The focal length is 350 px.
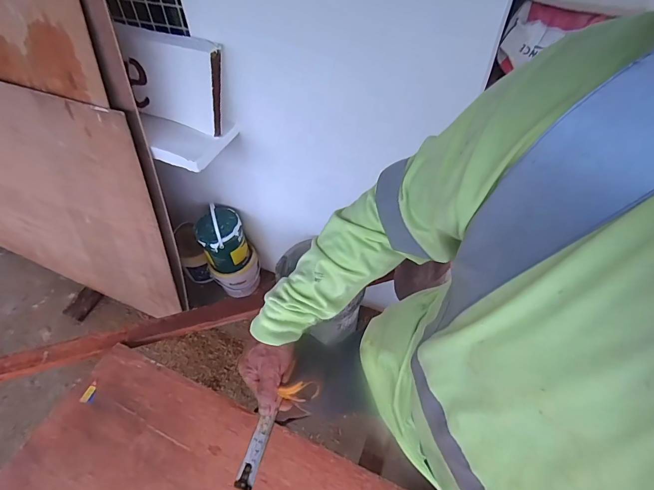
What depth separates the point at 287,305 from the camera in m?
0.421

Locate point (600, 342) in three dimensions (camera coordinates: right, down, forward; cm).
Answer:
(12.6, 4.5, 16.3)

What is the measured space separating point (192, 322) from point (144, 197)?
1.344 ft

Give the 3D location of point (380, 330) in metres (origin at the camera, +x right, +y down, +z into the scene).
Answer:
(0.088, 0.140, 0.578)

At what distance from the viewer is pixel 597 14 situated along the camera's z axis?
0.703 metres

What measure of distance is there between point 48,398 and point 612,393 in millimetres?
1744

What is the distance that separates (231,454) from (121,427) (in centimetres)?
25.0

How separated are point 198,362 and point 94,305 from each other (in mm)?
587

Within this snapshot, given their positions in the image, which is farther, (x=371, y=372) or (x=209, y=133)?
(x=209, y=133)

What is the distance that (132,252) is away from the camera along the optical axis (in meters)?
1.285

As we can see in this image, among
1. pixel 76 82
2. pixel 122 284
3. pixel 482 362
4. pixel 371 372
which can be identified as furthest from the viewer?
pixel 122 284

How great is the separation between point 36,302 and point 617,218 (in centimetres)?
212.0

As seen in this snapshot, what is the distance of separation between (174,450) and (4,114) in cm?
120.1

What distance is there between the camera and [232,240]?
4.416 ft

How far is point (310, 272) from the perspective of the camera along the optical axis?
1.379 ft

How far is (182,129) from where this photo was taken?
105.0cm

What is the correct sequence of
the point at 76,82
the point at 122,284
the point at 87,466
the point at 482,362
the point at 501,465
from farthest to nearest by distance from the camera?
1. the point at 122,284
2. the point at 76,82
3. the point at 87,466
4. the point at 501,465
5. the point at 482,362

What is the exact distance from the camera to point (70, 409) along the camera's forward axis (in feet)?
2.554

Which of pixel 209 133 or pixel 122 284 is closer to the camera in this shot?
pixel 209 133

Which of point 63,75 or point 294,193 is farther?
point 294,193

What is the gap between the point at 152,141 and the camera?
3.659ft

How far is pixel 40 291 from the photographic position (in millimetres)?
1679

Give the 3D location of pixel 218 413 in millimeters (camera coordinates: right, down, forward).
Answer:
(-237, 370, 774)
